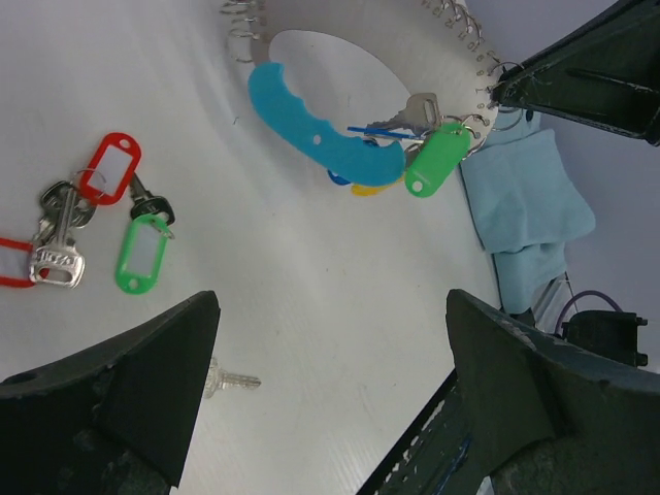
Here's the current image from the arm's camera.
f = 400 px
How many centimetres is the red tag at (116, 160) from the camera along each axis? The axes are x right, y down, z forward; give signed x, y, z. (-12.8, -5.0, 23.2)
